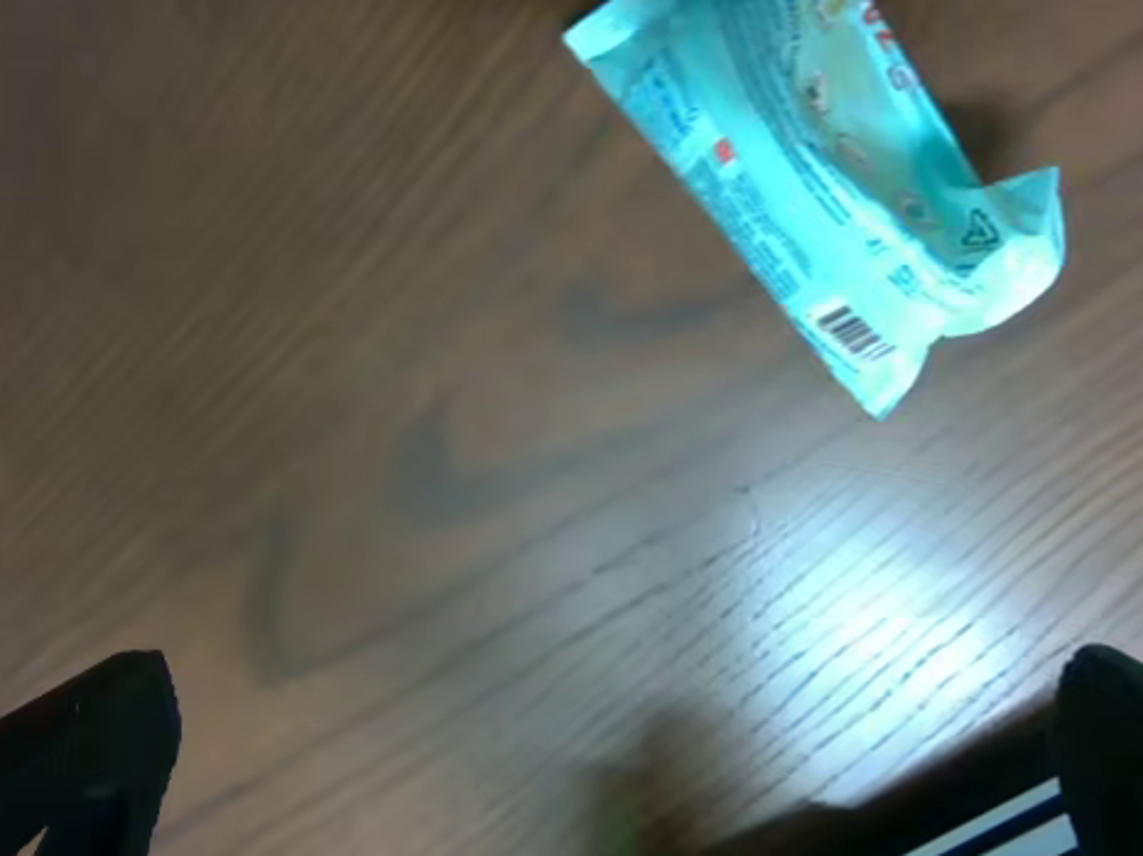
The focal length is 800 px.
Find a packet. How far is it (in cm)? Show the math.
Pixel: (901, 256)
Endpoints: (722, 229), (913, 74)
Apparent span = √((913 - 722)² + (229 - 74)²) = 246 px
Real span ≈ 5.9 cm
Depth = focal length · real span / apparent span = 800 · 5.9 / 246 = 19.2 cm
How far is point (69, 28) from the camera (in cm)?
22.9
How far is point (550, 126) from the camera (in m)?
0.220
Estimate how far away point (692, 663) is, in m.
0.266
